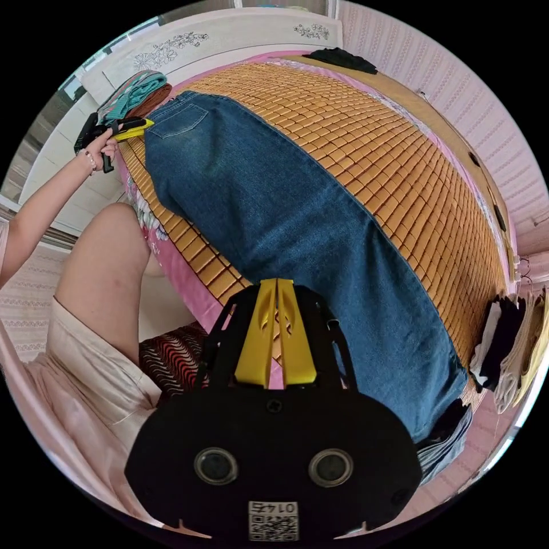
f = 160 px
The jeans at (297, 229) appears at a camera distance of 22.6 cm.
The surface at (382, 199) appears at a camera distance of 25.7 cm.
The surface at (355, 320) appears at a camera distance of 22.1 cm.
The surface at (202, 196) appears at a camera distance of 23.4 cm.
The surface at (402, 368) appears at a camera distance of 21.3 cm.
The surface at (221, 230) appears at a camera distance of 23.7 cm.
